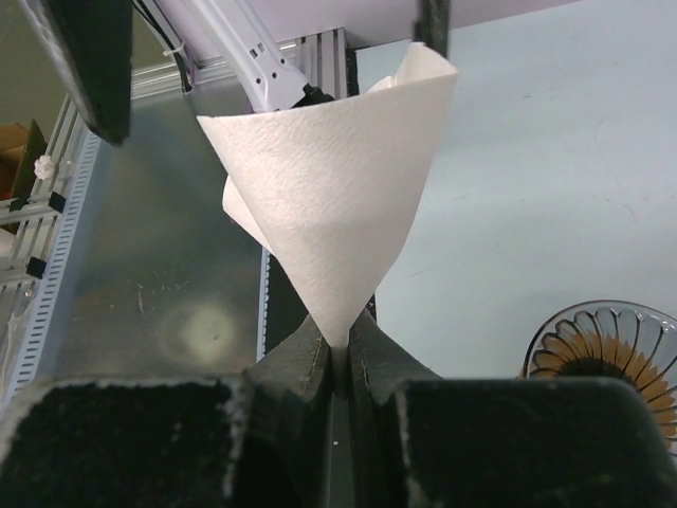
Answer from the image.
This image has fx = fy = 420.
**Q: how far are the fingertips from the coffee filter at (x=339, y=191)? Reply in plain English.**
Straight-line range from the fingertips to the coffee filter at (x=339, y=191): 3.3 inches.

**Which way is the dripper at (x=598, y=344) from the gripper, left or right? Answer in a sentence.**
Relative to the end effector, the dripper at (x=598, y=344) falls on the right.

**Along the approach axis only, how far from the fingertips to the dripper at (x=598, y=344)? Answer in a sentence.**
The dripper at (x=598, y=344) lies ahead of the gripper tips, along the gripper axis, by 1.9 inches.

